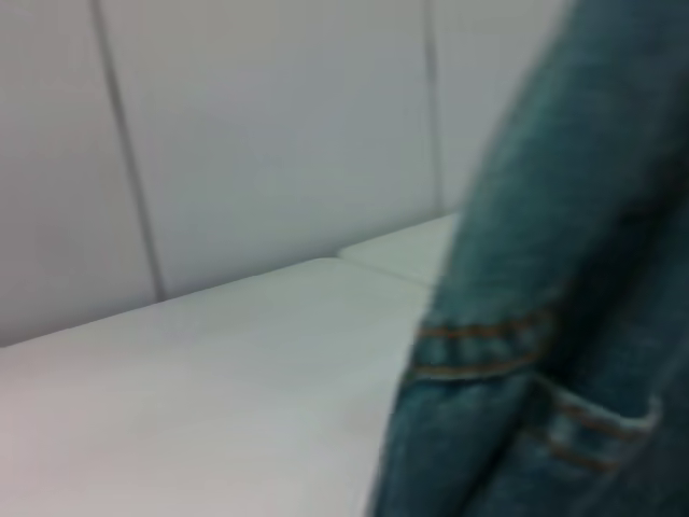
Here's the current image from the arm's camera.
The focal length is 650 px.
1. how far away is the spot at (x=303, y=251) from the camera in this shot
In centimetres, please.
around 72.4cm
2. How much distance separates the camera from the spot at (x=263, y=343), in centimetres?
around 52.3cm
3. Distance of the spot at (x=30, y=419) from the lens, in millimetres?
around 432mm
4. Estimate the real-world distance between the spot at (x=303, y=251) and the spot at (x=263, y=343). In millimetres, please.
around 216mm
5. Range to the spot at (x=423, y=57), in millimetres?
around 745mm
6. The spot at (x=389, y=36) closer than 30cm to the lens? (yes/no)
no
